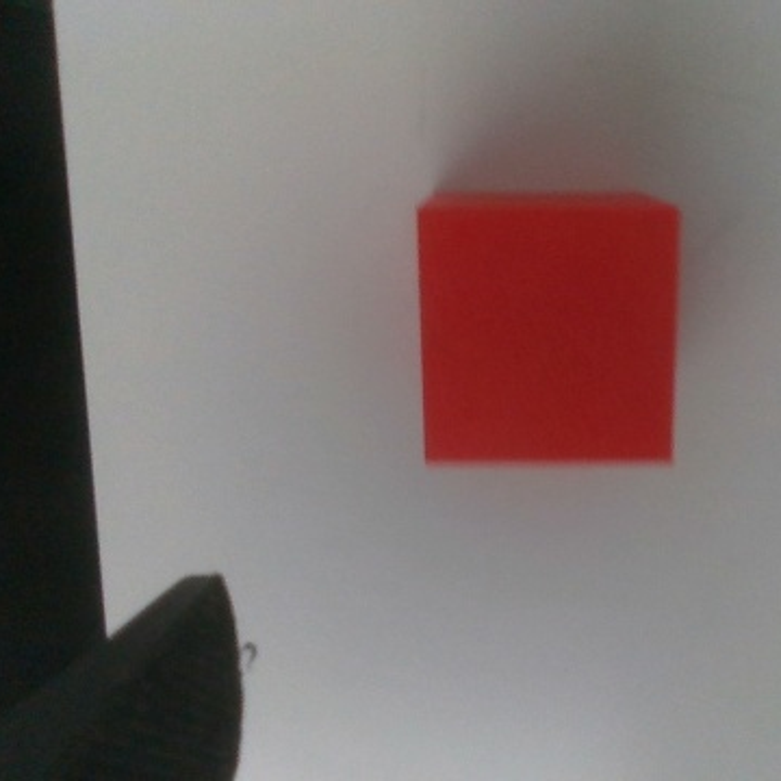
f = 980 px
whats the distance to the red cube from the gripper fingers
Use a full sentence. Answer: From the end effector fingertips to the red cube it is 0.070 meters.
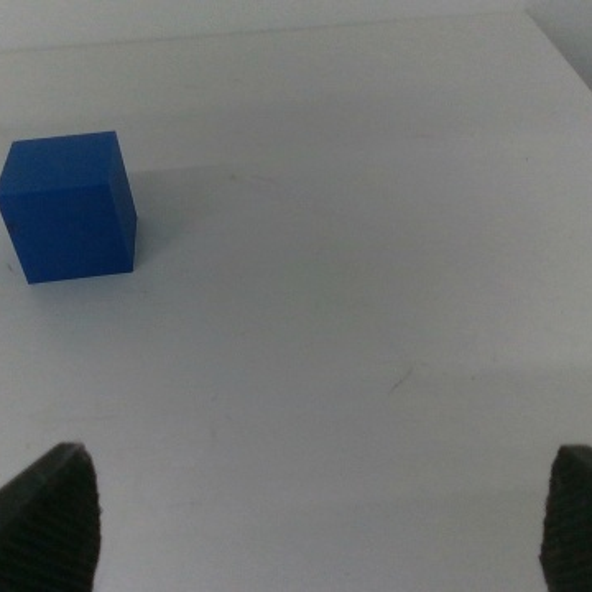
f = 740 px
whats the distance to the blue cube from the gripper fingers
Use a full sentence. Answer: From the end effector fingertips to the blue cube it is 0.258 meters.
